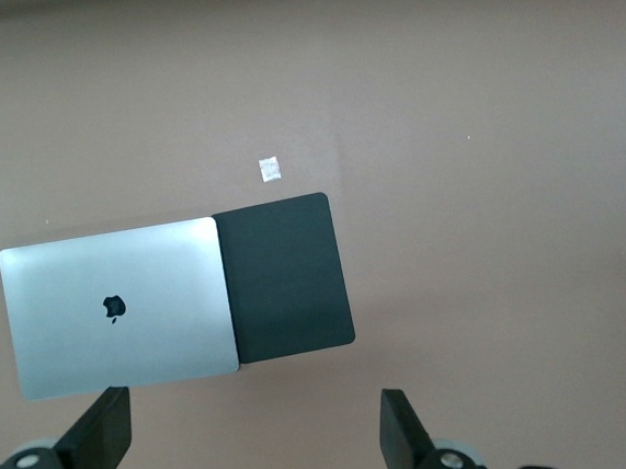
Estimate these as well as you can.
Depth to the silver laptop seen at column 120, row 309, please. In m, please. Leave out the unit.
0.564
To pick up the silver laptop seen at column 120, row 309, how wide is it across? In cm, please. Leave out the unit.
20.6
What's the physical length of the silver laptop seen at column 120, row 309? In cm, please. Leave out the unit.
29.8
